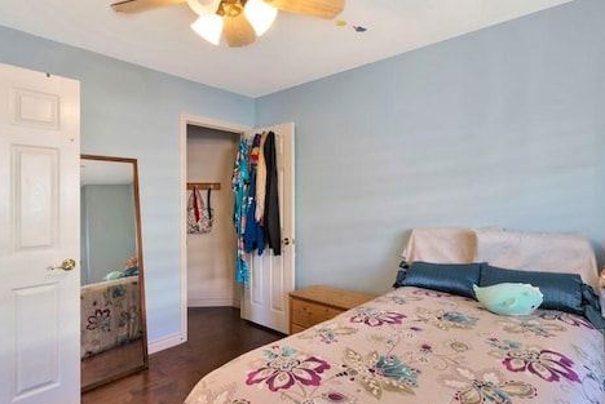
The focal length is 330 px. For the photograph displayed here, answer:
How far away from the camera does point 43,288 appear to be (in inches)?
79.8

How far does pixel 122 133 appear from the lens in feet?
9.18

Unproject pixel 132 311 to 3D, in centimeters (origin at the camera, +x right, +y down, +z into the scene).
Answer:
(-140, 91, 276)

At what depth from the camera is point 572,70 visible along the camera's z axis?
1931 millimetres

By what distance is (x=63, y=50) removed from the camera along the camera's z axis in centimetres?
252

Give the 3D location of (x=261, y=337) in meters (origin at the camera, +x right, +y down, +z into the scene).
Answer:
(-0.40, 1.36, 3.30)

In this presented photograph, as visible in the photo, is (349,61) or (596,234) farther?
(349,61)

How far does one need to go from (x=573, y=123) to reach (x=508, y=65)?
21.8 inches

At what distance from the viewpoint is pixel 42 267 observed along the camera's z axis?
2.02 metres

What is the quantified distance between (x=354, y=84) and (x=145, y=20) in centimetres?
169

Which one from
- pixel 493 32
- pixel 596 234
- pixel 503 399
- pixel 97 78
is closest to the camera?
pixel 503 399

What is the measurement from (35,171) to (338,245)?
7.48ft

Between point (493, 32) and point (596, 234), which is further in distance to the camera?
point (493, 32)

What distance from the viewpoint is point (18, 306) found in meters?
1.93

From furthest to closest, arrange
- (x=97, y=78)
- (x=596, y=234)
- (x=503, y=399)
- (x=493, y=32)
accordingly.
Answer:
(x=97, y=78)
(x=493, y=32)
(x=596, y=234)
(x=503, y=399)

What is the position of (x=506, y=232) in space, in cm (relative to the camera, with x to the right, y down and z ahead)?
(130, 20, 205)

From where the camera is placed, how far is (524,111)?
6.87 feet

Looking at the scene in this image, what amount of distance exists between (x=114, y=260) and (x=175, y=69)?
1719 millimetres

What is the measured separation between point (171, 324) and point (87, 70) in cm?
225

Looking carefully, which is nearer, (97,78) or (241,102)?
(97,78)

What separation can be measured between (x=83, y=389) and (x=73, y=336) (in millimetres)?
490

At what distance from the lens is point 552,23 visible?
2.00m

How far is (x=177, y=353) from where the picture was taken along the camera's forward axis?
2968 millimetres
